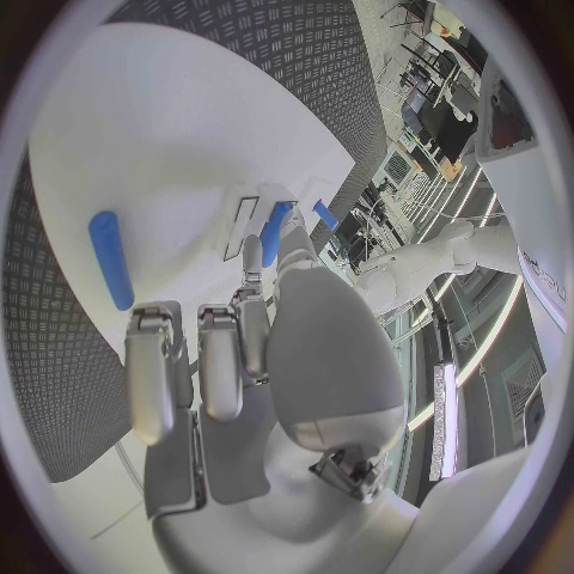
Of the spot at (x=202, y=282) and the spot at (x=272, y=147), the one nearer the lens is the spot at (x=272, y=147).
The spot at (x=150, y=298) has a depth from the camera of 103 mm.
Between the spot at (x=187, y=294) and the spot at (x=150, y=298), the distance is 41 mm.
Between the spot at (x=272, y=116) and the spot at (x=292, y=158), the one lying at greater depth is the spot at (x=292, y=158).
Given the spot at (x=187, y=294) and the spot at (x=148, y=197), the farther one from the lens is the spot at (x=187, y=294).
The distance separating the spot at (x=272, y=116) and the spot at (x=272, y=147) is roughly 21 mm.
